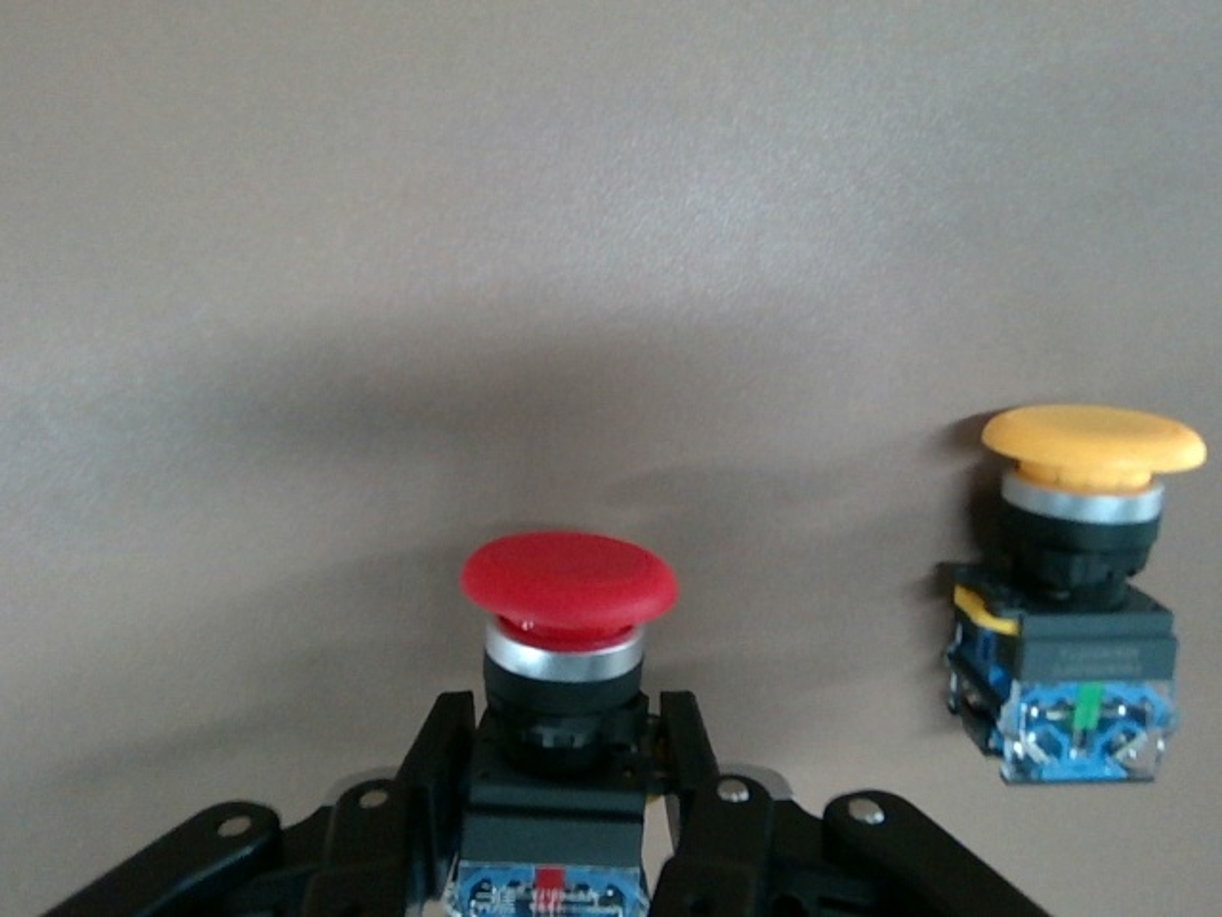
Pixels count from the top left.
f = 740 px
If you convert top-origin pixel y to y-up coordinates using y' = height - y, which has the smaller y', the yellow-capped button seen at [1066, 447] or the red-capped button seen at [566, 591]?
The red-capped button.
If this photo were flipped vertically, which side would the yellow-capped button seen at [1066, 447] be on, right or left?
Right.
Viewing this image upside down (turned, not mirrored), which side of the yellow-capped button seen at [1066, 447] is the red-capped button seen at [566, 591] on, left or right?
Right.
